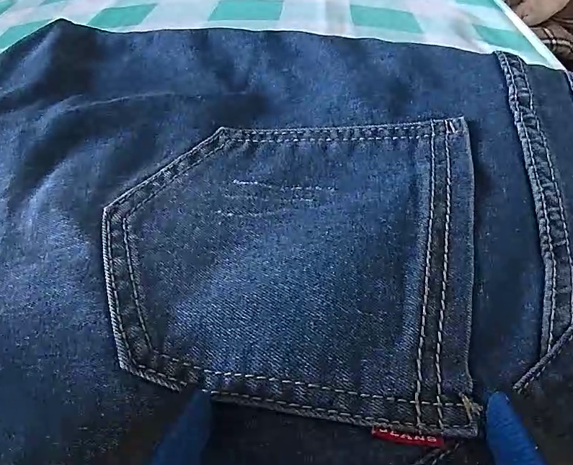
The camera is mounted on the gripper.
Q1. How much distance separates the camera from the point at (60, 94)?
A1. 0.204 meters

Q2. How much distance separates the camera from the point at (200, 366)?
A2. 0.111 meters

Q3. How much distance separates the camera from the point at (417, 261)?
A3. 0.129 meters

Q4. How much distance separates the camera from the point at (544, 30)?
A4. 0.630 meters

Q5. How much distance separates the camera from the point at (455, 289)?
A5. 0.123 meters

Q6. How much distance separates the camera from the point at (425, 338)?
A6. 0.114 meters

